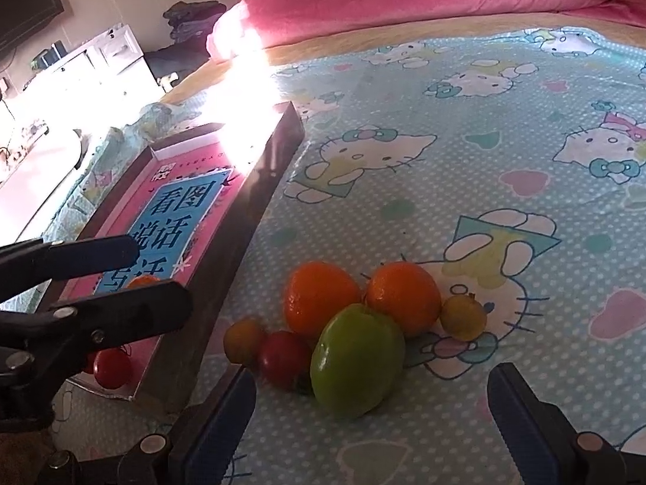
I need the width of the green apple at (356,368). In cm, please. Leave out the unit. 3.7
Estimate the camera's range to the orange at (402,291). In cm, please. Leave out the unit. 16.9
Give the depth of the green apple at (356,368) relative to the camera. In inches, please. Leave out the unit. 5.7
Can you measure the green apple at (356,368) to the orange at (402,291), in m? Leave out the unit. 0.044
